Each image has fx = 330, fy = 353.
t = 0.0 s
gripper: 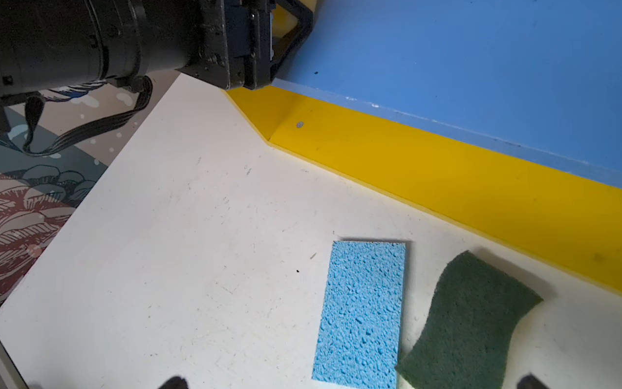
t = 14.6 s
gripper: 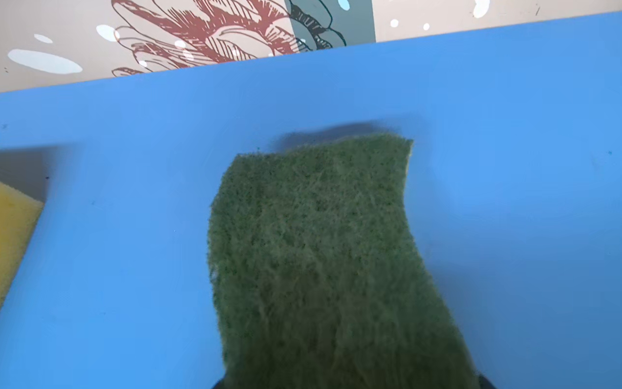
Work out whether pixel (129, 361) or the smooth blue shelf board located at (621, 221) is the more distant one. pixel (129, 361)
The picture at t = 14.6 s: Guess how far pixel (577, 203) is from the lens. ~4.3 inches
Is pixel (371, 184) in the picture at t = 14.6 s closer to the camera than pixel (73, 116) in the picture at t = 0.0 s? yep
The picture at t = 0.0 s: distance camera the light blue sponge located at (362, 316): ~11.3 inches
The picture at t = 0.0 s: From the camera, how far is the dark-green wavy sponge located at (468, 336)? ~9.3 inches
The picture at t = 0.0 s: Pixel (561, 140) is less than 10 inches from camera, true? yep
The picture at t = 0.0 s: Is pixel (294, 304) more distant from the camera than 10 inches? yep
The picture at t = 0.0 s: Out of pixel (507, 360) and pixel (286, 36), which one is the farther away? pixel (286, 36)
